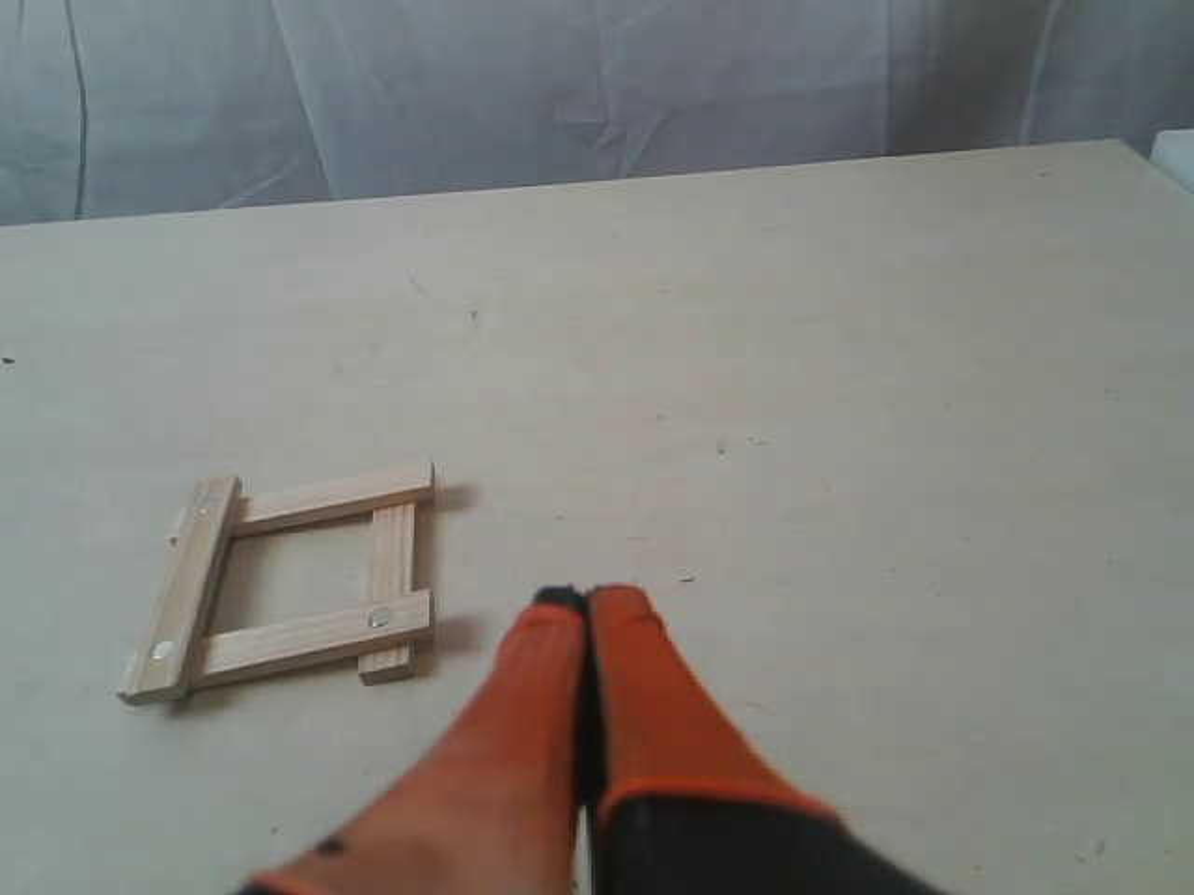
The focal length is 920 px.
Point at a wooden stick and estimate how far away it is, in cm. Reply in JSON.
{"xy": [159, 675], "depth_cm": 31.9}
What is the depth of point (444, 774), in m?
0.074
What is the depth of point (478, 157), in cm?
79.2
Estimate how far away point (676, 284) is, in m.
0.540
